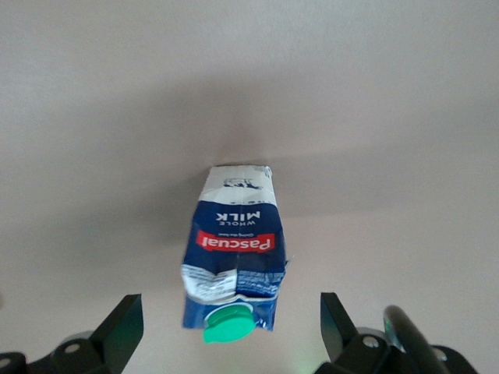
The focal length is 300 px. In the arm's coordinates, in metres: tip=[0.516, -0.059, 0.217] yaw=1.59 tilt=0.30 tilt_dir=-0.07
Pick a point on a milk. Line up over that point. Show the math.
Milk: pixel (232, 252)
Going straight down, the gripper lands at: (232, 286)
Offset right in the picture ≈ -0.002 m
Offset up in the picture ≈ 0.007 m
Picture right, in the arm's axes = (cos(yaw), sin(yaw)) = (cos(1.59), sin(1.59)) = (-0.019, 1.000)
Picture up, in the arm's axes = (-sin(yaw), cos(yaw)) = (-1.000, -0.019)
Move = offset right × picture right + offset up × picture up = -0.002 × (-0.019, 1.000) + 0.007 × (-1.000, -0.019) = (-0.007, -0.002) m
Goal = tip + move = (0.516, -0.059) + (-0.007, -0.002) = (0.509, -0.061) m
Length of the move = √((-0.007)² + (-0.002)²) = 0.007 m
Lined up before moving (within 0.02 m)? 0.007 < 0.02, so yes
